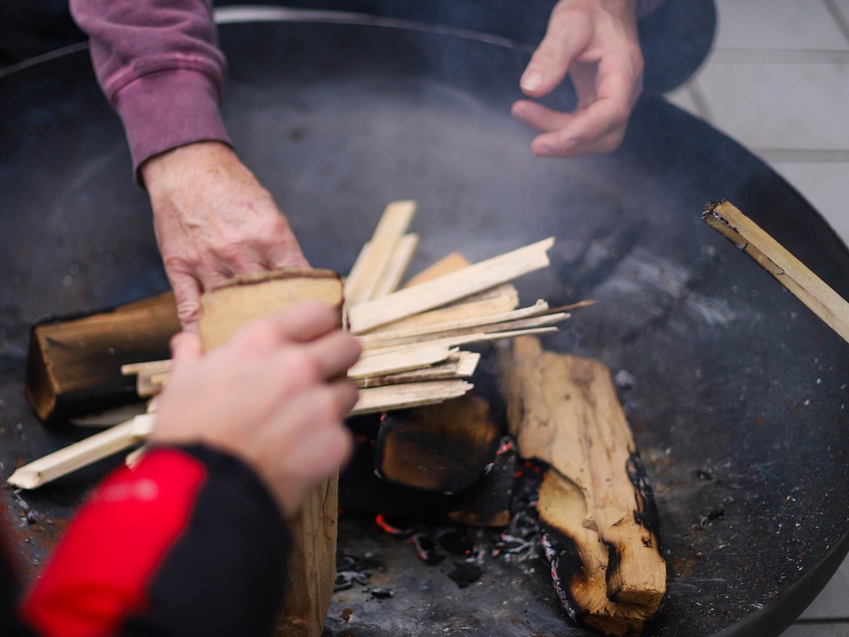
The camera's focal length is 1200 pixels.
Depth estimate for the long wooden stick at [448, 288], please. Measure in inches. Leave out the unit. 32.0
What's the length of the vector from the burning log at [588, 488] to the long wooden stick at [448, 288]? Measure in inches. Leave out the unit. 6.3
